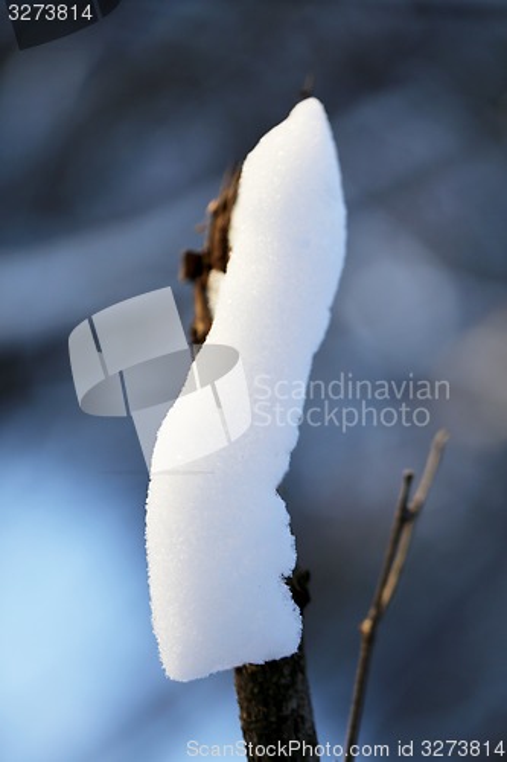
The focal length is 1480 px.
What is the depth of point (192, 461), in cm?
36.4
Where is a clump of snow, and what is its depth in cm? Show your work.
Location: (242, 477)
Edges: (192, 678), (311, 102)
Apparent size = √((311 - 192)² + (678 - 102)²) = 588 px
Real size ≈ 14.5 cm
Distance = focal length × real size / apparent size = 1480 × 14.5 / 588 = 36.5 cm
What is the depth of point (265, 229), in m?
0.370
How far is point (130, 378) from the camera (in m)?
0.385
